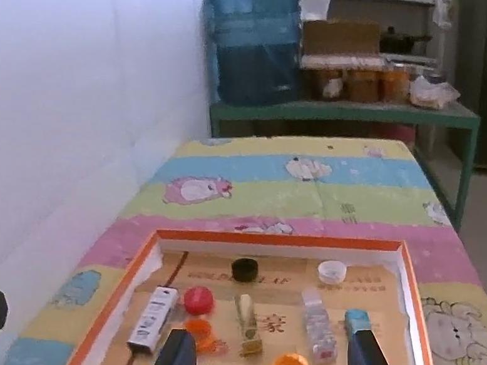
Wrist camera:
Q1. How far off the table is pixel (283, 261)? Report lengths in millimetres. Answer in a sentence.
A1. Its height is 0 millimeters.

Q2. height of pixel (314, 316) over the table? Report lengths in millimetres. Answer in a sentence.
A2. Its height is 25 millimeters.

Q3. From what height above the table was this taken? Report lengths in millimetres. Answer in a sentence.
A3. It's 270 millimeters up.

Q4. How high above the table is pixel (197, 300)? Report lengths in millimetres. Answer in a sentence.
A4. It's 18 millimeters up.

